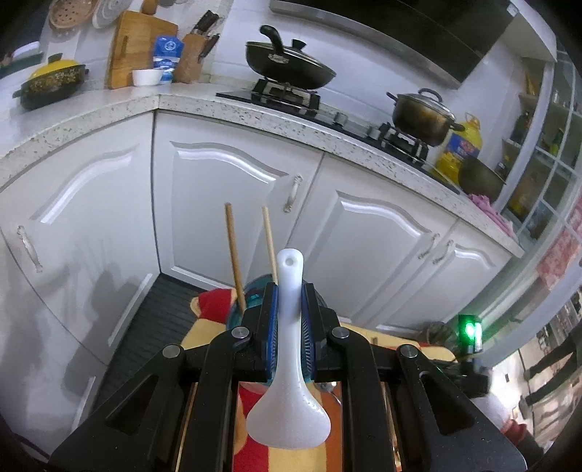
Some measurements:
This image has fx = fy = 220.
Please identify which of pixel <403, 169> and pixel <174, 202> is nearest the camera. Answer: Pixel <403, 169>.
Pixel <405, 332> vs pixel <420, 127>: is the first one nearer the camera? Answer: No.
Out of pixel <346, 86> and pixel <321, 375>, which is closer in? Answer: Pixel <321, 375>.
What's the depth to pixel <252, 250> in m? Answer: About 0.690m.
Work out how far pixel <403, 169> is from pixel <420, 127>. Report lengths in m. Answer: About 0.305m.
